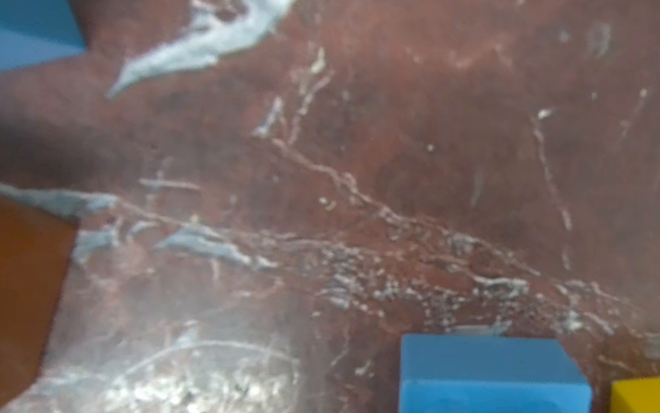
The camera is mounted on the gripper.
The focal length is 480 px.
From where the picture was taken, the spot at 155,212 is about 95mm away.
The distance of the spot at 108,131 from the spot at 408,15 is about 53mm.
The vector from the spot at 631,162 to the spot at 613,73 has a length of 15mm.
